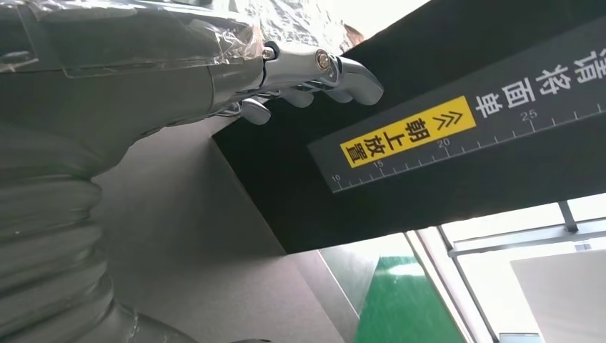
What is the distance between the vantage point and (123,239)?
21.2cm

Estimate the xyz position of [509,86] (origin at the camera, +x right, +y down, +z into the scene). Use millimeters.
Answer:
(119, -51, 177)

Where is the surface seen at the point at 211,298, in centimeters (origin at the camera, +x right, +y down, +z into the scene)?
(-7.6, 10.1, 24.9)

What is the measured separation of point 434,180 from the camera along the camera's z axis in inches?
8.75

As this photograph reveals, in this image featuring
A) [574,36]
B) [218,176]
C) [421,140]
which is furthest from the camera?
[218,176]

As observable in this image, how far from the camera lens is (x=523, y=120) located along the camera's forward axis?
0.182 meters

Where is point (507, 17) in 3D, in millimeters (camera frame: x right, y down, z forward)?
(110, -85, 164)

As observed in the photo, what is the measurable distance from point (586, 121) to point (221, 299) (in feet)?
0.907

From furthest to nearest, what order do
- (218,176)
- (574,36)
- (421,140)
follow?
(218,176), (421,140), (574,36)

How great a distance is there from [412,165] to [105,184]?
0.721 feet

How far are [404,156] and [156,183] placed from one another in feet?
0.634

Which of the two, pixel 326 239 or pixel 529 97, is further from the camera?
pixel 326 239

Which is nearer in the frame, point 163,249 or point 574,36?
point 574,36

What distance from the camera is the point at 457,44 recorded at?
180mm

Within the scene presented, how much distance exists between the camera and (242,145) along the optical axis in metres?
0.291

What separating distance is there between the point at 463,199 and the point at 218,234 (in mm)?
202

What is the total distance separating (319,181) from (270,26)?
0.227 meters

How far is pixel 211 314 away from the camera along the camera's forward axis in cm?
24.4

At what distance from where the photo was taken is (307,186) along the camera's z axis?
0.278 m

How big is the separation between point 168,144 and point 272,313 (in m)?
0.183

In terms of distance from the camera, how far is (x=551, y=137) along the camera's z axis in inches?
7.05

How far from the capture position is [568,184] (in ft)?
0.610

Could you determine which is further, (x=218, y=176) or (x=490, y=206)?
(x=218, y=176)
